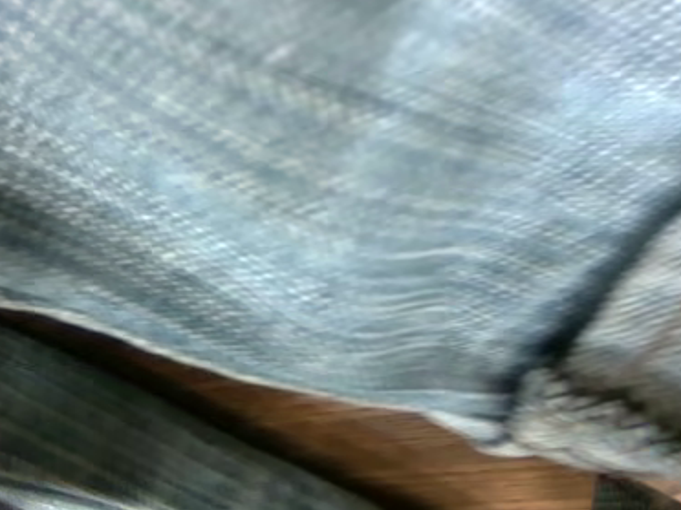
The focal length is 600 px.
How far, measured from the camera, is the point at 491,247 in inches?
2.59

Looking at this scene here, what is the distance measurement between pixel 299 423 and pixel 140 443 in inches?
0.89

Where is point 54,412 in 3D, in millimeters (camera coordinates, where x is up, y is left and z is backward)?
(-21, 39, -78)

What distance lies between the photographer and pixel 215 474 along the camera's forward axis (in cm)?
8.4

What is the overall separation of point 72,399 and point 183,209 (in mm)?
35

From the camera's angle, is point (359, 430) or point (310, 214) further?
point (359, 430)

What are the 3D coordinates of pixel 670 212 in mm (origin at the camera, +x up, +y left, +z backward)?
(4, -34, -63)

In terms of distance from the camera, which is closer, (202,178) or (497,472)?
(202,178)

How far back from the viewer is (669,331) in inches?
2.75

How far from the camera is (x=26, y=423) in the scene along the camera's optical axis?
7.7 cm

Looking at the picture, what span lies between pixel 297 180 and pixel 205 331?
0.079 feet

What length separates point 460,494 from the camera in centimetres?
9.3

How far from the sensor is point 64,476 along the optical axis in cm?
7.8

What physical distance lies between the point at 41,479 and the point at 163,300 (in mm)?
33

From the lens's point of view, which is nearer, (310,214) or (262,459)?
(310,214)

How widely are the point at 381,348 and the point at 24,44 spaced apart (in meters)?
0.05

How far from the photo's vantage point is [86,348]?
78mm

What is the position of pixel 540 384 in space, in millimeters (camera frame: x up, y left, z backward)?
(-17, -25, -75)

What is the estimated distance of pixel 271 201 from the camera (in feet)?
0.20

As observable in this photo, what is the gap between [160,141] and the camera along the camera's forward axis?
5.8 centimetres

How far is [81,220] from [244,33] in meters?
0.03
